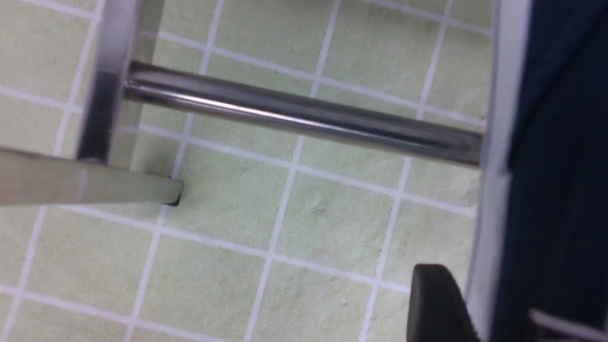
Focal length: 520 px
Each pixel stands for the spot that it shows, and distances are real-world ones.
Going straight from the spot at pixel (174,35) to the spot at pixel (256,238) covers 9.5 cm.
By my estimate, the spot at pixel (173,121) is 22.8 cm from the camera.
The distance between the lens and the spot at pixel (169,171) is 22.7 cm.
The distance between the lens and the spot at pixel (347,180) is 22.9 cm.
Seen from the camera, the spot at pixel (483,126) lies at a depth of 23.2 cm.
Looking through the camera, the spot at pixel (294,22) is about 23.2 cm away.
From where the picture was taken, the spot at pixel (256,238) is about 22.7 cm away.
